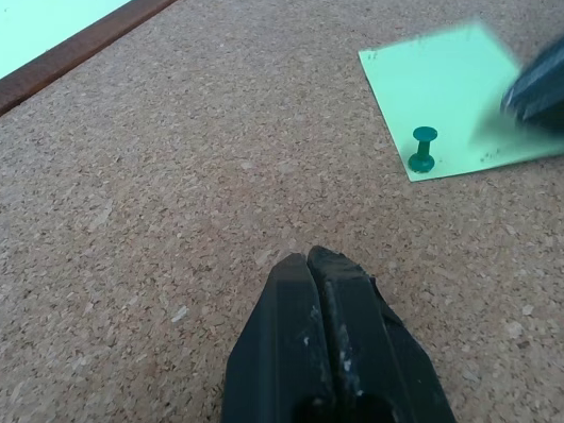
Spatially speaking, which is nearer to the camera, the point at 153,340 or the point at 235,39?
the point at 153,340

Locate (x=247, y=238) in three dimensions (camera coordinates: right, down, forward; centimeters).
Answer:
(-0.9, 0.7, 11.4)

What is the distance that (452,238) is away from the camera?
113 millimetres

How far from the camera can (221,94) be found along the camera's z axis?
16.0cm

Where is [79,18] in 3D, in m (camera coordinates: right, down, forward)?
(-0.114, -0.109, 0.237)

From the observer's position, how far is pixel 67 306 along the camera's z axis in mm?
102

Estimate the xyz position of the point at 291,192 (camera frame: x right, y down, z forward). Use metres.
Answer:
(0.003, -0.005, 0.125)

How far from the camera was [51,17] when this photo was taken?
239 millimetres

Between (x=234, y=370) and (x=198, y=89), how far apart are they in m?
0.122

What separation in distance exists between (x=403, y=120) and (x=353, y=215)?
48 mm

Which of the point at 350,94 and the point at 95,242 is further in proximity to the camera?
the point at 350,94

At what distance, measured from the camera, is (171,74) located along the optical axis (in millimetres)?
171

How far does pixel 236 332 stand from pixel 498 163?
96mm

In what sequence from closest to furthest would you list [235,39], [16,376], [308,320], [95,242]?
[308,320] < [16,376] < [95,242] < [235,39]

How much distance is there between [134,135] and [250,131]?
0.040 m

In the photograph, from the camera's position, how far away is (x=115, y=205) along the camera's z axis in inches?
4.87

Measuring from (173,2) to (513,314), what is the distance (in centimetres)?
20.8

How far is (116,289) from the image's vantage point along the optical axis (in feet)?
0.343

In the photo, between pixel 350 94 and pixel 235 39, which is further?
pixel 235 39

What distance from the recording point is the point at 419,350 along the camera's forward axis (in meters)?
0.070

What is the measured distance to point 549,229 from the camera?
0.114 m

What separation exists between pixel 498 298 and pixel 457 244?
1.7 cm

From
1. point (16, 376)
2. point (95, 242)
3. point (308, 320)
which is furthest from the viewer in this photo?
point (95, 242)
